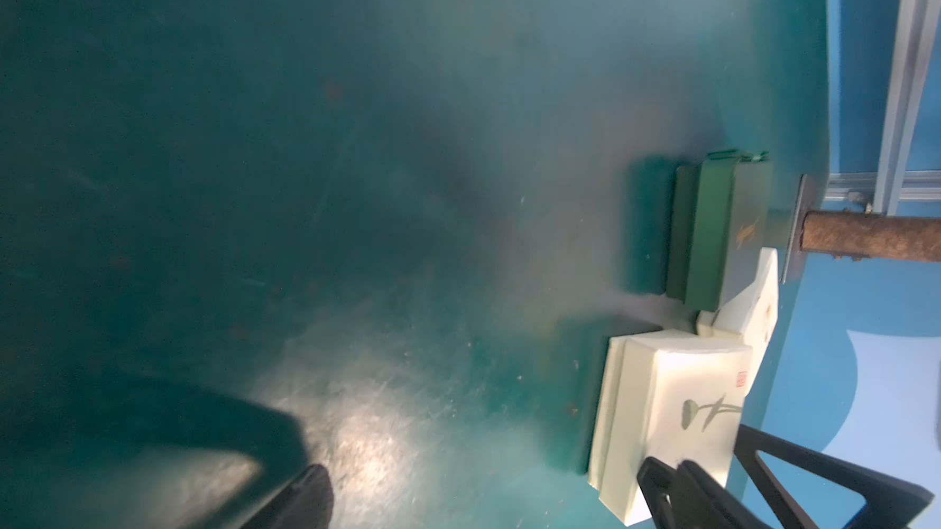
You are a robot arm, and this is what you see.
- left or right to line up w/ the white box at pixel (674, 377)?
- Right.
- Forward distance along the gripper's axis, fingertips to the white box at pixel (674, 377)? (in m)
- 0.071 m.
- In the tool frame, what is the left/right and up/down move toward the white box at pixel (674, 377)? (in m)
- Right: 0.086 m; down: 0.039 m.
